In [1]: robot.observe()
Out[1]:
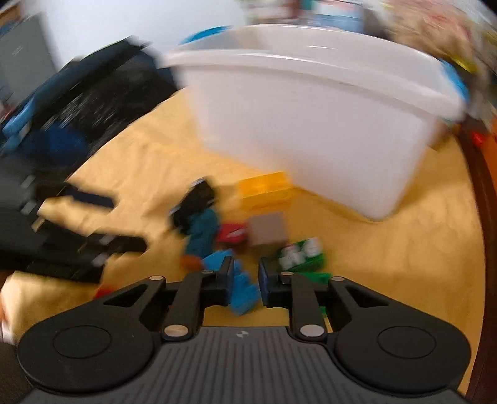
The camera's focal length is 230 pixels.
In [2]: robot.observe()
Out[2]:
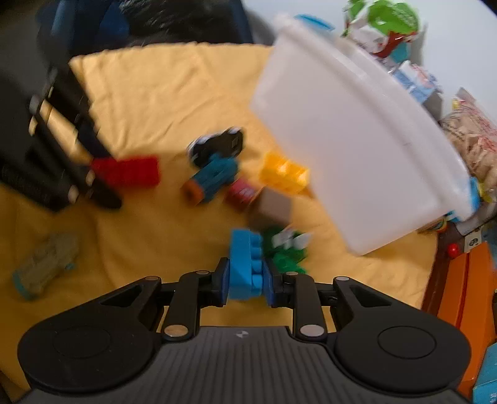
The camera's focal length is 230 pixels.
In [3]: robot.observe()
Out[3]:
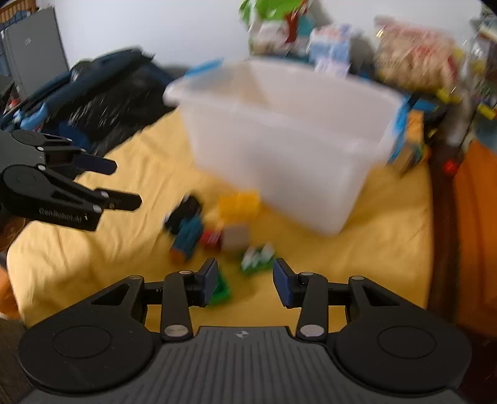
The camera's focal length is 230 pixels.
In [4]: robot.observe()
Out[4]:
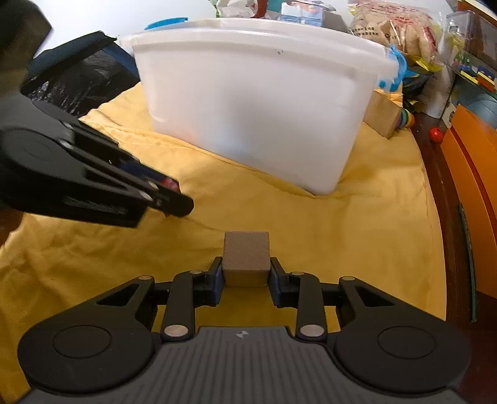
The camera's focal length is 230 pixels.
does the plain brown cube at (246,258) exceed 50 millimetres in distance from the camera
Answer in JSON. {"answer": true}
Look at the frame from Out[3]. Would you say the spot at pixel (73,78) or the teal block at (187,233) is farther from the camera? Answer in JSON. {"answer": "spot at pixel (73,78)"}
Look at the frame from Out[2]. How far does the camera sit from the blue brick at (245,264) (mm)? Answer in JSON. {"answer_mm": 137}
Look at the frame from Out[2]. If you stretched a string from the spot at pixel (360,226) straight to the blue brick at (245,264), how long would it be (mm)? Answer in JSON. {"answer_mm": 133}
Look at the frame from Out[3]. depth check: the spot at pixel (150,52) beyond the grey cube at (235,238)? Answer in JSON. {"answer": true}
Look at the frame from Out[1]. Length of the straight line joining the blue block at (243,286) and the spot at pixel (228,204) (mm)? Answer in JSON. {"answer_mm": 98}
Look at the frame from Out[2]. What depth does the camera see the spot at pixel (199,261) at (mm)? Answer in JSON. {"answer_mm": 170}
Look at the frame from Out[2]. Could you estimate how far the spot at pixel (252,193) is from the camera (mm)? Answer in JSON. {"answer_mm": 199}
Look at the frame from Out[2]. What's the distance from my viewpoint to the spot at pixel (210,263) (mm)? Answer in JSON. {"answer_mm": 173}
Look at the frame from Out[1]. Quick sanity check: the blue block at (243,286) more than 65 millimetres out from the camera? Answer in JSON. {"answer": true}
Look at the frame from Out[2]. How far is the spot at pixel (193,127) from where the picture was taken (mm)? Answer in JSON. {"answer_mm": 233}
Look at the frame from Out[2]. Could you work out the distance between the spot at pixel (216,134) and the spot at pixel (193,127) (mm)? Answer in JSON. {"answer_mm": 42}
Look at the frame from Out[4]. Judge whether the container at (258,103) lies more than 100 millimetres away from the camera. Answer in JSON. {"answer": true}
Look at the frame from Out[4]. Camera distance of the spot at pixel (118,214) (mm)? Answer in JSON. {"answer_mm": 93}
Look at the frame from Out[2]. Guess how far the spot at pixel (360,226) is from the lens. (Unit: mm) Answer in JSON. {"answer_mm": 207}
